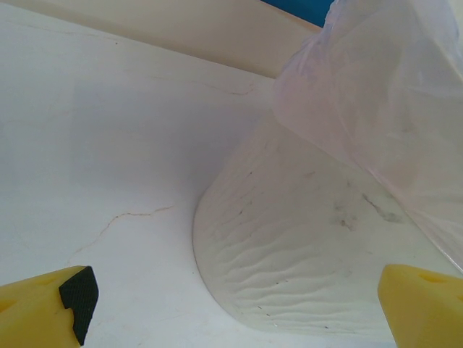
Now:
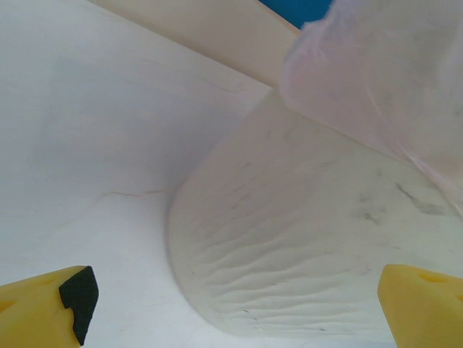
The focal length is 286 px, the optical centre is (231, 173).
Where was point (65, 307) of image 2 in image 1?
on the gripper
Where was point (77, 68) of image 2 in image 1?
[86, 97]
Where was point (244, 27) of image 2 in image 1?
[248, 27]
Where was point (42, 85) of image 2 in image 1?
[55, 119]
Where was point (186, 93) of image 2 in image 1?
[193, 104]
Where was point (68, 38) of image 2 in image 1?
[76, 69]
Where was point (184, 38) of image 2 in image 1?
[189, 48]
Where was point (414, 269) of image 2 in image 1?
on the gripper
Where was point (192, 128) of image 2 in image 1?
[200, 139]
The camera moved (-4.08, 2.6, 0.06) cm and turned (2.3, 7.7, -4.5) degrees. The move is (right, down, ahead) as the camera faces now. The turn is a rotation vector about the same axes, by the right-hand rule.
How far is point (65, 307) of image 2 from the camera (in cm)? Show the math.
Match in image 1: it moves with the camera, so can't triangulate
Depth by eye ≈ 7.9 cm
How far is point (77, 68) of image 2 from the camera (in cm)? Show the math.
Match in image 1: (86, 97)
Lens distortion: small
Without the rotation = (86, 97) rotated by (-2.3, -7.7, 4.5) degrees = (43, 90)
Disparity in x = 43 − 77 = -34 px
Pixels from centre = 43 − 231 = -188 px
Depth = (focal length × move right − pixels from centre × move ahead) ÷ disparity = (286 × (-4.08) − (-188) × 0.06) ÷ (-34) = (-1166.88 − (-11.28)) ÷ (-34) = -1155.6 ÷ (-34) = 34.0 cm
